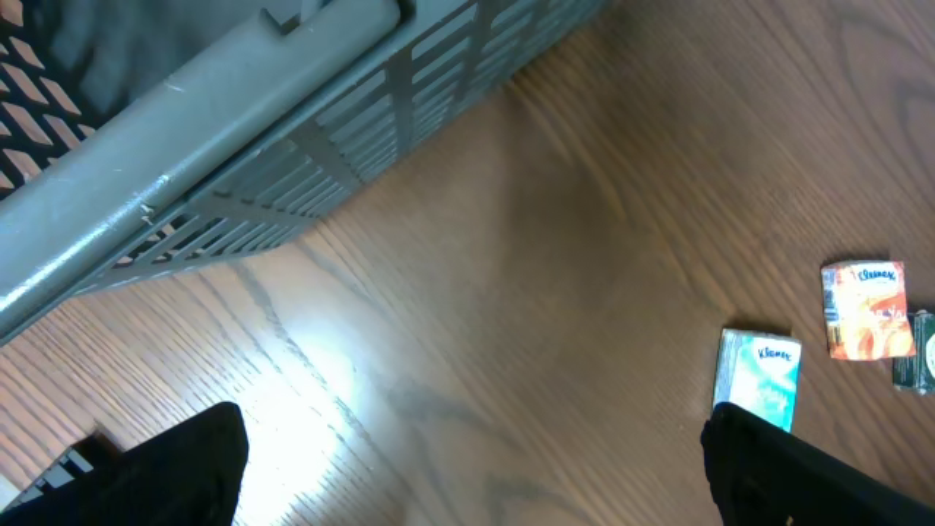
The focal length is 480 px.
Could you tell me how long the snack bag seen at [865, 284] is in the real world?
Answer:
7.3 cm
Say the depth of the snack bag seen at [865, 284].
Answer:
35.4 cm
